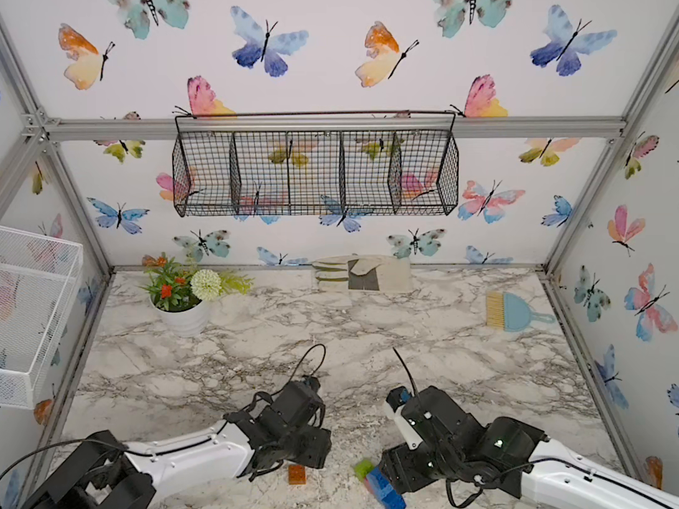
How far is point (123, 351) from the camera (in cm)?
106.9
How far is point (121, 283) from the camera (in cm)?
121.0
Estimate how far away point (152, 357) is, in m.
1.06
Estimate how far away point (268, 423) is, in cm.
69.5
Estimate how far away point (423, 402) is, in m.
0.62
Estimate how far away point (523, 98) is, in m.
0.93
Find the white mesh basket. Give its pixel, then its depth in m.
(5, 308), 0.894 m
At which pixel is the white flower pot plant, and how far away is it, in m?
(180, 293), 0.987 m
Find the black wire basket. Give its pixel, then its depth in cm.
(238, 162), 99.4 cm
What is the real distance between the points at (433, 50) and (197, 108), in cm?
46.6
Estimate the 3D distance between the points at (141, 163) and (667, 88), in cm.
104.7
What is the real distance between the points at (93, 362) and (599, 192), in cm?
120.6
